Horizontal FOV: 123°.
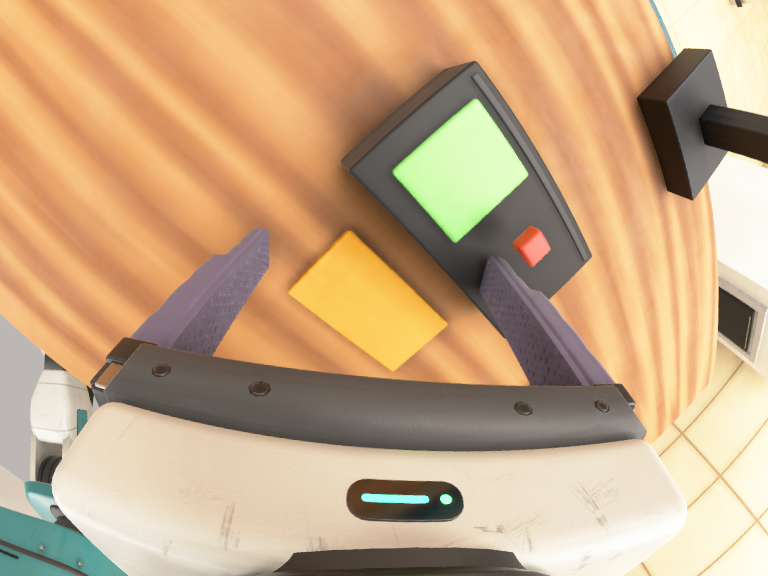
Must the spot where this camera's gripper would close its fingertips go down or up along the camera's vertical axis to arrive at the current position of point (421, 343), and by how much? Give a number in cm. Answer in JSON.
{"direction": "down", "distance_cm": 5.9}

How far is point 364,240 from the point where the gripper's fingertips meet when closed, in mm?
31

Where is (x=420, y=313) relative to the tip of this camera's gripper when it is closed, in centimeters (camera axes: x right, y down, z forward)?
(3.0, 3.5, 5.5)

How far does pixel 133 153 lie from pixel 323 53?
0.130 m

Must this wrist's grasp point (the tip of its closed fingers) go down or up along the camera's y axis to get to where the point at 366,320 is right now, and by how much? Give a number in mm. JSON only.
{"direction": "down", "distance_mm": 39}

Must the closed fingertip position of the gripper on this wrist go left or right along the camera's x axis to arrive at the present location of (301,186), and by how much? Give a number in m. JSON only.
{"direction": "left", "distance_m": 0.047}

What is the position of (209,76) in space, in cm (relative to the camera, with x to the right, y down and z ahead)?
(-10.1, -12.2, 16.5)

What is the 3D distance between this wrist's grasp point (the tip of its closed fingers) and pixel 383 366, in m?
0.111

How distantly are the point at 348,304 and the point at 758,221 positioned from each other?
159.5 cm

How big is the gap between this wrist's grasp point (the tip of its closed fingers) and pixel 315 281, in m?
0.050

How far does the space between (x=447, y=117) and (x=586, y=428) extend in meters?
0.154

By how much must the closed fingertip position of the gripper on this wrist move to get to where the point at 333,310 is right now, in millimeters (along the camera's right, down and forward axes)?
(-32, 32, 38)

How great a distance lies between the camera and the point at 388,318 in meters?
0.258

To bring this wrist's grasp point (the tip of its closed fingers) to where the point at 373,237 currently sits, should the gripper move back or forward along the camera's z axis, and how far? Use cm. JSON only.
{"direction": "forward", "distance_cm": 2.6}

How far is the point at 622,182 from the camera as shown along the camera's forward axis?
25.7 cm

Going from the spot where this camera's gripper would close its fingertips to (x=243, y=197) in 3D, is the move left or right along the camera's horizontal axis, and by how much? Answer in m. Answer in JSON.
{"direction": "left", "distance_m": 0.083}

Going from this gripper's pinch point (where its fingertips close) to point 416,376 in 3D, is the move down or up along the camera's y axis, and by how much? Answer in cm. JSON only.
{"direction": "down", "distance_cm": 9.2}

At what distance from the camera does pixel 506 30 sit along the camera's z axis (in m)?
0.185

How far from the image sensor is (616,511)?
0.047 m

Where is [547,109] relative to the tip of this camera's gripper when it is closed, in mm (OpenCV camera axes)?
(120, -112, 9)
